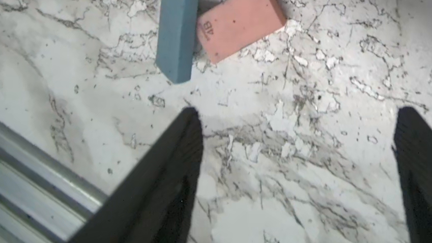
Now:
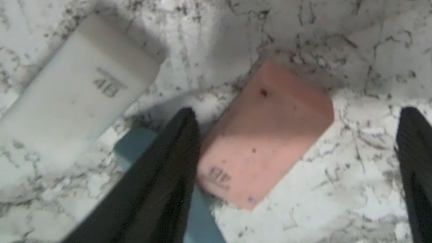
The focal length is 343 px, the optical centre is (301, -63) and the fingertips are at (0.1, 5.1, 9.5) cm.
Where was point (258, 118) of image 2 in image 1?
[245, 2]
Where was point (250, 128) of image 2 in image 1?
[238, 5]
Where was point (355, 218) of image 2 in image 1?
[263, 122]
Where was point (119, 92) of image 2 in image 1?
out of view
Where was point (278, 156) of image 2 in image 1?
[244, 32]
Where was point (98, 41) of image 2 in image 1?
out of view
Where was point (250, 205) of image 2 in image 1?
[214, 59]
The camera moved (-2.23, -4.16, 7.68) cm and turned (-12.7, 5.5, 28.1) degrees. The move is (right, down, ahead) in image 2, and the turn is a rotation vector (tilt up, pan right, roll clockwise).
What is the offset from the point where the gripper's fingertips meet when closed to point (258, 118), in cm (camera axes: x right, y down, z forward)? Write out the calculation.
Same point in image 1: (245, 2)
Lens distortion: small
With the camera's turn undone = (245, 2) rotated by (12.7, -5.5, -28.1) degrees = (233, -45)
Parallax in y = -45 - 118 = -163 px
Pixels from centre = -45 - (-63) = 18 px
Depth = (focal length · move down - pixels from centre · move ahead) / parallax = (343 · (-4.16) - 18 · 7.68) / (-163) = (-1426.88 - 138.24) / (-163) = -1565.12 / (-163) = 9.6 cm
Right of the camera ≈ -1.2 cm
Down from the camera ≈ 4.8 cm
From the fingertips = (right, down, depth) - fingertips = (-1.2, 4.8, 9.6) - (0.1, 5.1, 9.5) = (-1.3, -0.3, 0.1) cm
Between the fingers? yes
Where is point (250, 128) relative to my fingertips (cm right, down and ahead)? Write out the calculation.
Same point in image 1: (238, 5)
Lens distortion: small
With the camera's turn undone = (238, 5) rotated by (12.7, -5.5, -28.1) degrees = (228, -39)
Parallax in y = -39 - 128 = -167 px
Pixels from centre = -39 - (-63) = 24 px
Depth = (focal length · move down - pixels from centre · move ahead) / parallax = (343 · (-4.16) - 24 · 7.68) / (-167) = (-1426.88 - 184.32) / (-167) = -1611.2 / (-167) = 9.6 cm
Right of the camera ≈ -1.4 cm
Down from the camera ≈ 5.0 cm
From the fingertips = (right, down, depth) - fingertips = (-1.4, 5.0, 9.6) - (0.1, 5.1, 9.5) = (-1.5, -0.1, 0.1) cm
Between the fingers? yes
